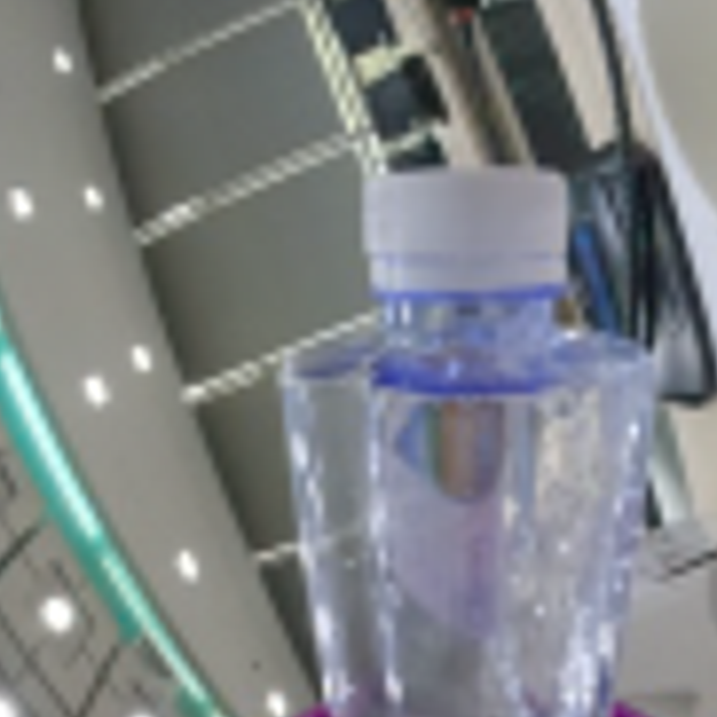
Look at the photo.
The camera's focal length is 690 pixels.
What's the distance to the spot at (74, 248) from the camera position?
About 4.144 m from the camera.
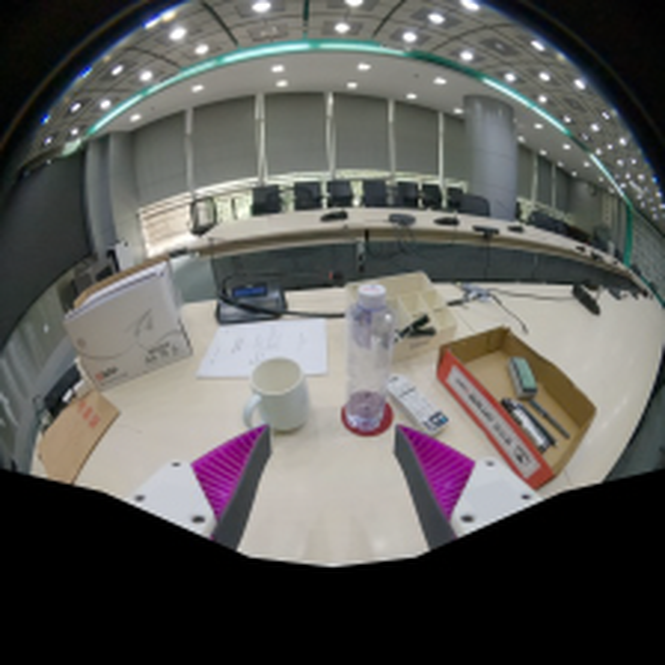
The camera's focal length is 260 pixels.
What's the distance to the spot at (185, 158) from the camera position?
About 3.303 m from the camera.
